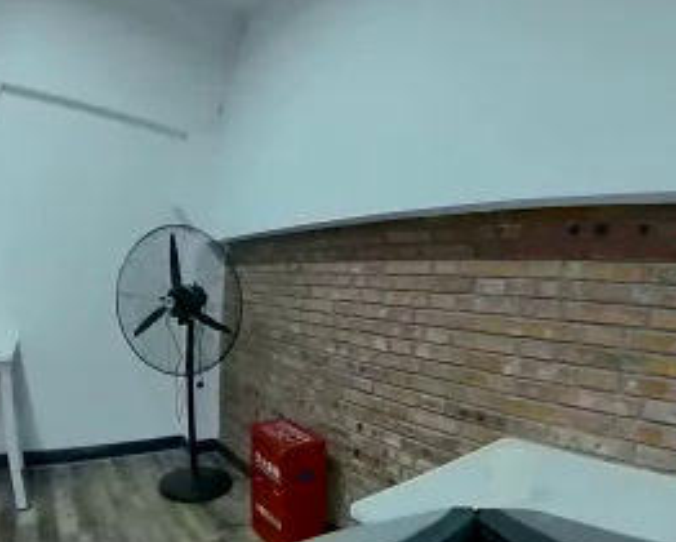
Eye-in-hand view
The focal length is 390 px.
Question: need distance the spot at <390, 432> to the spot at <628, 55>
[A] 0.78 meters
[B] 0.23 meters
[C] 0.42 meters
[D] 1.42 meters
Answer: [D] 1.42 meters

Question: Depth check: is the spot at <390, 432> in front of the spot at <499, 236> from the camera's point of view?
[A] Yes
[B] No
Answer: [B] No

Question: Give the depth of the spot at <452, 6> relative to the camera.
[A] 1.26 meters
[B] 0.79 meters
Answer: [A] 1.26 meters

